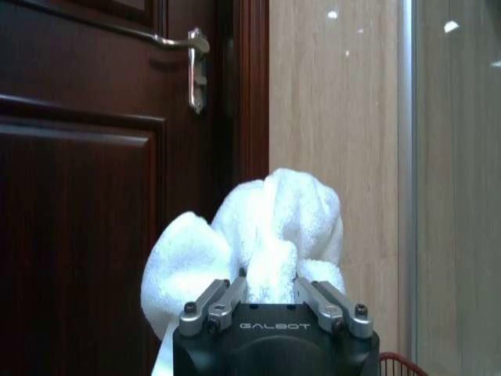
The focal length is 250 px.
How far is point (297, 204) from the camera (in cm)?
21.6
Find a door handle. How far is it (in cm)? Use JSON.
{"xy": [197, 45], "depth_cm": 58.9}
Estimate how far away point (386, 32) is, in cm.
79.3
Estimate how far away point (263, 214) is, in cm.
20.9
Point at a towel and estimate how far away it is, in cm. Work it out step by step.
Position in the image: (275, 229)
Endpoints: (143, 309), (340, 215)
Size in the image = √((340 - 143)² + (309 - 215)²) = 218 px
True size ≈ 18.0 cm
Depth = focal length · true size / size in the image = 250 · 18.0 / 218 = 20.6 cm
